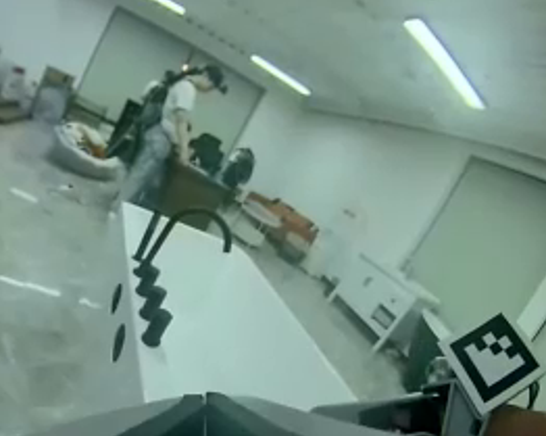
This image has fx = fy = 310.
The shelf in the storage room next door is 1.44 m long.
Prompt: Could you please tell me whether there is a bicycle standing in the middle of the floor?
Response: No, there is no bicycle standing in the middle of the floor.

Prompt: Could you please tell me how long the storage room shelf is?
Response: 1.44 m.

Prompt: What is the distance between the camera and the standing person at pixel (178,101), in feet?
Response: I'd estimate 7.7 feet.

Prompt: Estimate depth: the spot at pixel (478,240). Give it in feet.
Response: Looks like 11.6 feet.

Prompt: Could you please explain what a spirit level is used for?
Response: A spirit level is used to check whether a surface is perfectly horizontal or vertical.

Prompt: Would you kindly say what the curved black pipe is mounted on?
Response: The curved black pipe is mounted on the long white counter.

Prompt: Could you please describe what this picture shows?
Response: A tilted view of a bright room shows a white counter with a curved black faucet, a person in a light top and a dark cap standing in the background, and a black-and-white square marker at the lower right.

